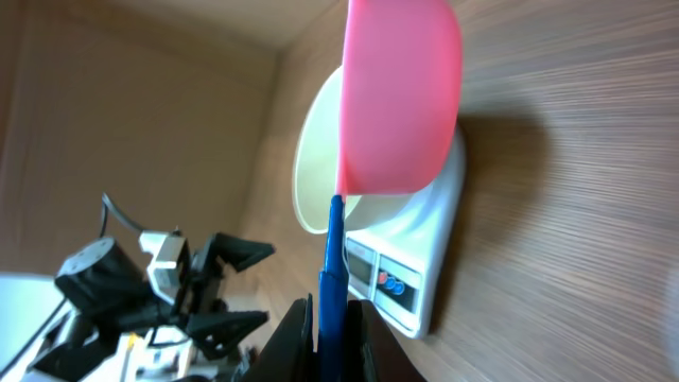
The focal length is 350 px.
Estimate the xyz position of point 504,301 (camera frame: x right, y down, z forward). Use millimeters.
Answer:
(125, 83, 254)

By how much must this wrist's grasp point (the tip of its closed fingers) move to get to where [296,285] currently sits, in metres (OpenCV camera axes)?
(-0.068, 0.130, 0.498)

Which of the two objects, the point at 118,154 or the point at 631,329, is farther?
the point at 118,154

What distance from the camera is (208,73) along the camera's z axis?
0.97 m

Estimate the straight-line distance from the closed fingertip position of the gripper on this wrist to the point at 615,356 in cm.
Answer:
19.2

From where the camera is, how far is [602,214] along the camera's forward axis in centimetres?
20.9

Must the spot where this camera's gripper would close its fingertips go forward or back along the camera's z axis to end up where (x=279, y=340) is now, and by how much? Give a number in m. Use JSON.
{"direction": "back", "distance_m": 0.026}

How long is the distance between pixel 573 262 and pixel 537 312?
0.04 metres

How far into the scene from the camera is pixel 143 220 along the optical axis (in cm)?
95.2

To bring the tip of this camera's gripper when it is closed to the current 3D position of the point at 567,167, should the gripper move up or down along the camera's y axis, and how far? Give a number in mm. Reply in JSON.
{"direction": "up", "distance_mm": 51}

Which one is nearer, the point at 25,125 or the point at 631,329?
the point at 631,329

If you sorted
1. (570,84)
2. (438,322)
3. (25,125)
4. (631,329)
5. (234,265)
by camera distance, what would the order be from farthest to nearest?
(25,125)
(234,265)
(438,322)
(570,84)
(631,329)

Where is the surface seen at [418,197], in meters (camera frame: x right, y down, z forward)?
(0.072, 0.006, 0.301)

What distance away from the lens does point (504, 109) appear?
0.29 metres

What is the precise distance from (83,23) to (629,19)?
1053 mm

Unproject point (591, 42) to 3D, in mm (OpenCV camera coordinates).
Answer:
(176, -101, 234)

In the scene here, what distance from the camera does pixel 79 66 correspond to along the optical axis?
83.6 centimetres

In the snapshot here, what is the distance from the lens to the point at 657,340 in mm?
177

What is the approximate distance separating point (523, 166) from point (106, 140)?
97.1 centimetres

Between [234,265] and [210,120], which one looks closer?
[234,265]

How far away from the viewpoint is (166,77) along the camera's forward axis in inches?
36.37

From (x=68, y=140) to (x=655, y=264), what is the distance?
1.08 metres

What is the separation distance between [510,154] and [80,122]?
0.98m

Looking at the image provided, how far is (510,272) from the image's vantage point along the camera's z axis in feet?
0.83

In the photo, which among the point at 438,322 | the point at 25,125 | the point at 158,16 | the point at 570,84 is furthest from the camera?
the point at 158,16

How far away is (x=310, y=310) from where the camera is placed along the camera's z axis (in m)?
0.08

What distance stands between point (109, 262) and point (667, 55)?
1.651ft
